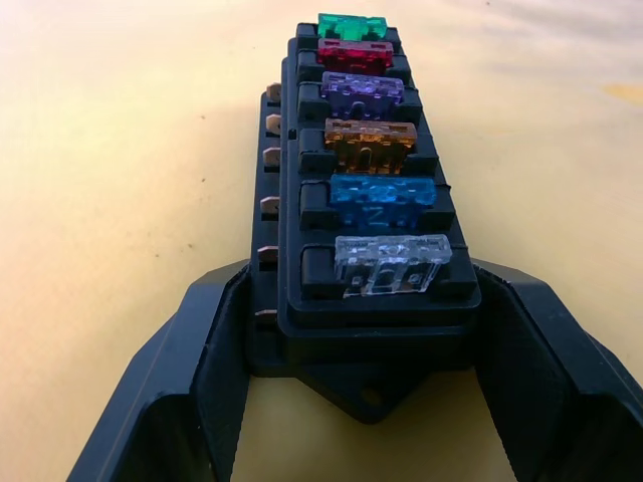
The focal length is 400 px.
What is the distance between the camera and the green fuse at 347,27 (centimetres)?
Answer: 12.6 cm or so.
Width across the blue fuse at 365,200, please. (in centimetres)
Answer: It's about 1.0 cm across.
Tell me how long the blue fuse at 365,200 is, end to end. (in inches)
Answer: Approximately 0.9 in.
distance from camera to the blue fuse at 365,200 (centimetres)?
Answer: The depth is 8.0 cm.
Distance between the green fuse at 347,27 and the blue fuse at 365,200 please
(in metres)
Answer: About 0.076 m.
